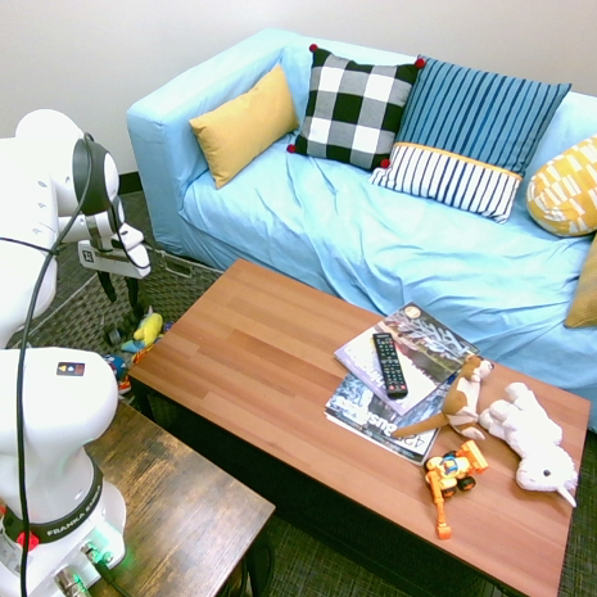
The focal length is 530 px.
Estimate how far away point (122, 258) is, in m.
1.251
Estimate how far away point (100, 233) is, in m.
1.116
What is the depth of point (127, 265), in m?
1.251
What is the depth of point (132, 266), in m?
1.245
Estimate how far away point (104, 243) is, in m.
1.216
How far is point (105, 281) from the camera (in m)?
1.331
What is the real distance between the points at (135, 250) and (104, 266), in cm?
11.7
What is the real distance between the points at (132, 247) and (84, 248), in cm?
15.7
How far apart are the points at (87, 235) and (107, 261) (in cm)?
17.0
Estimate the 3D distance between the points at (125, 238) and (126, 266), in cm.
7.5
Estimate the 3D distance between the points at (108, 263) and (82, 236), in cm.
17.4
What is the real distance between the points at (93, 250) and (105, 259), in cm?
4.2
